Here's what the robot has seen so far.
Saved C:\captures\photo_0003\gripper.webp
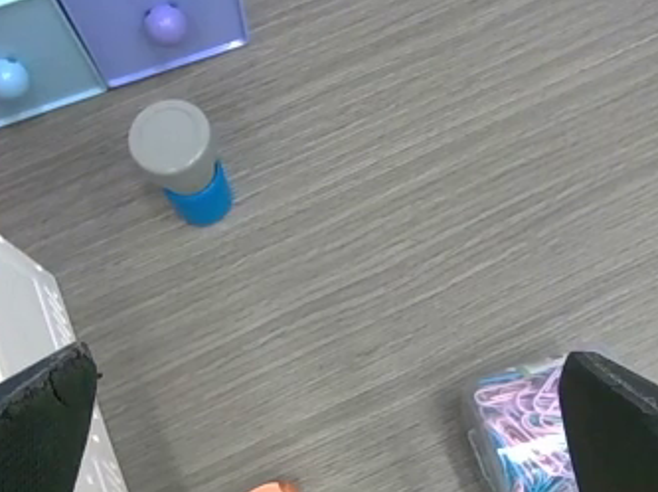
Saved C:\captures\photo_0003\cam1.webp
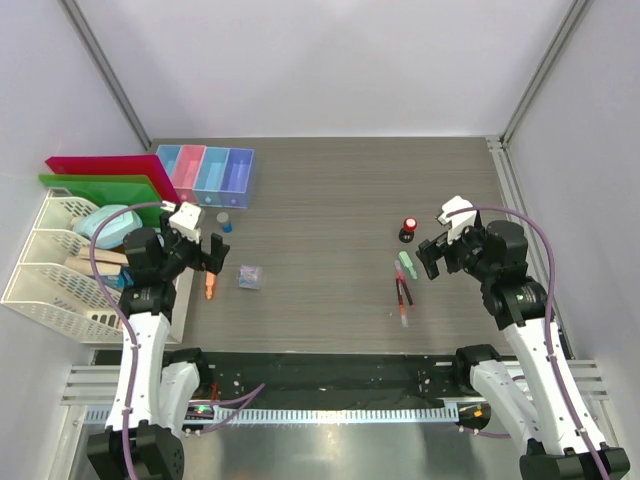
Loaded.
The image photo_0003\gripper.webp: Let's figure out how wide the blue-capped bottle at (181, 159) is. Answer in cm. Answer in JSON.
{"result_cm": 2.8}

